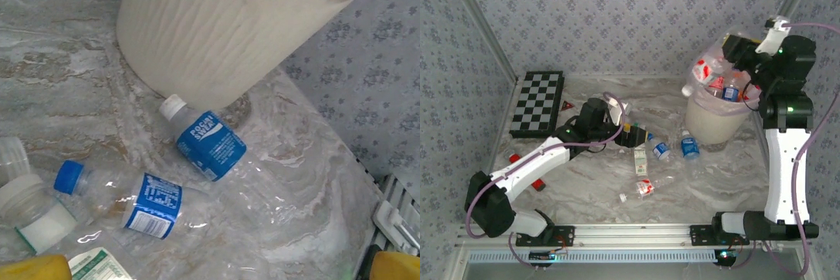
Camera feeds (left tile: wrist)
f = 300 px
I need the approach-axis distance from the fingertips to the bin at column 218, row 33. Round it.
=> Approx. 26 centimeters
